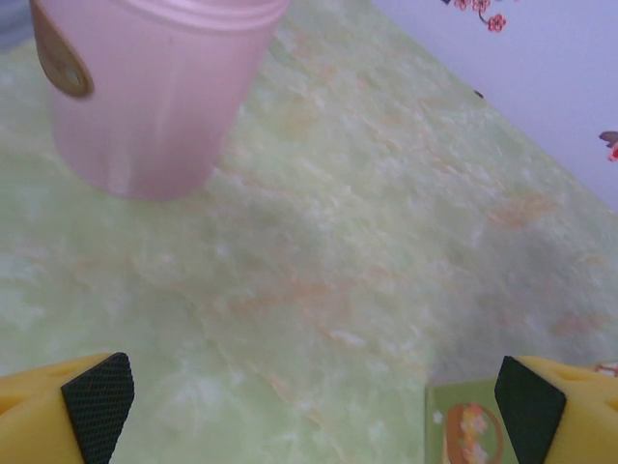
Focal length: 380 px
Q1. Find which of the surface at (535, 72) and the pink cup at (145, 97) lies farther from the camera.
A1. surface at (535, 72)

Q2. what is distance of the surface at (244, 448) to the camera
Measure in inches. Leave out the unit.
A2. 8.3

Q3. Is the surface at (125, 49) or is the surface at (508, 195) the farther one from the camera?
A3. surface at (508, 195)

